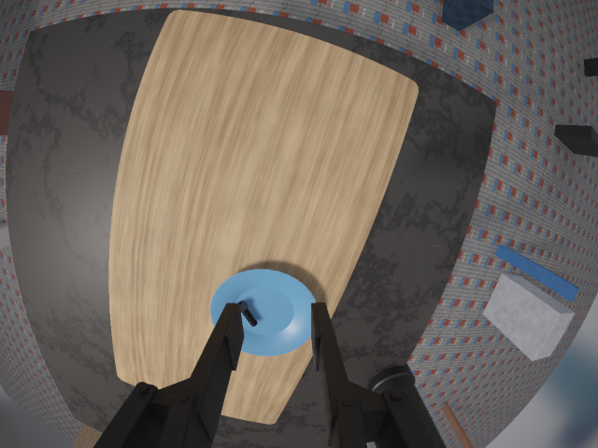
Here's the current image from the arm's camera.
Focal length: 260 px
am I lined up on the bolt to within 0.05 m No.
Is the TCP nearer pixel x=101, y=327 or the plate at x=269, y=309? The plate sits closer.
Lateral offset, tool tip to pixel x=358, y=99? Measure in meters. Roughly is fine. Estimate: 0.09 m right.
How close are the fingertips to pixel x=291, y=113, distance-wise? Measure in meters. Roughly is fine. Something like 0.23 m.
What is the forward (approach-axis) distance from the jaw tips to the bolt? Measure in meters. Roughly is fine. Approximately 0.18 m.
Quick check: fingertips to pixel x=358, y=99, along the approach axis, how far? Measure in meters. Roughly is fine. 0.19 m in the pointing direction.
In the gripper's own coordinates, how far up or down is pixel x=358, y=99 from its approach axis? Measure in meters. Roughly is fine. Around 0.15 m up, I think.
